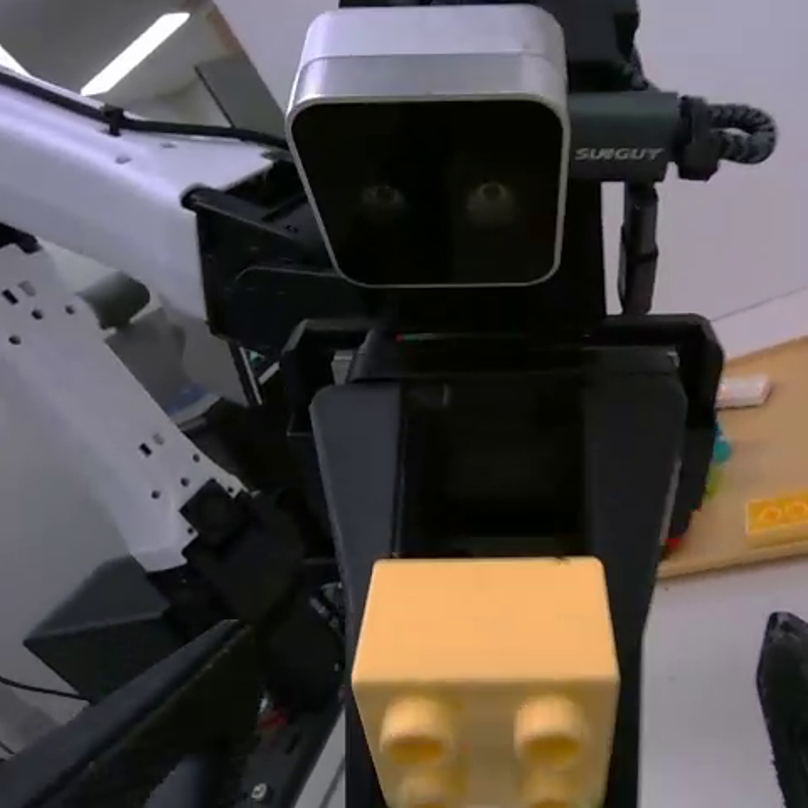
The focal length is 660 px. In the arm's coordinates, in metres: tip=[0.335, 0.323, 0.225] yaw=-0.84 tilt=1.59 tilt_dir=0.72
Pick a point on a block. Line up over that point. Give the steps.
Block: pixel (489, 648)
Spot straight below the gripper: (506, 653)
Gap right in the image ~ 0.003 m
Gap up in the image ~ -0.010 m
Image right, in the arm's axes = (cos(yaw), sin(yaw)) = (cos(-0.84), sin(-0.84)) = (0.667, -0.745)
Image up, in the arm's axes = (-sin(yaw), cos(yaw)) = (0.745, 0.667)
Move = gap right * image right + gap up * image up = 0.003 * (0.667, -0.745) + (-0.010) * (0.745, 0.667) = (-0.005, -0.009) m
Target = tip + move = (0.335, 0.323) + (-0.005, -0.009) = (0.330, 0.314) m
Length of the move = sqrt((-0.005)**2 + (-0.009)**2) = 0.010 m
Lined up before the move (within 0.02 m)? 0.010 < 0.02, so yes
